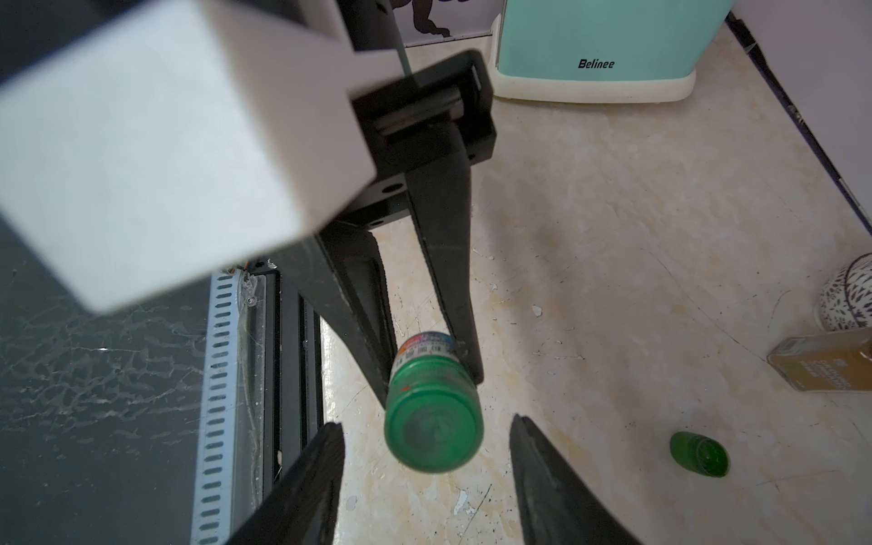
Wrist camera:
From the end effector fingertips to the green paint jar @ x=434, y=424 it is 0.5 cm.
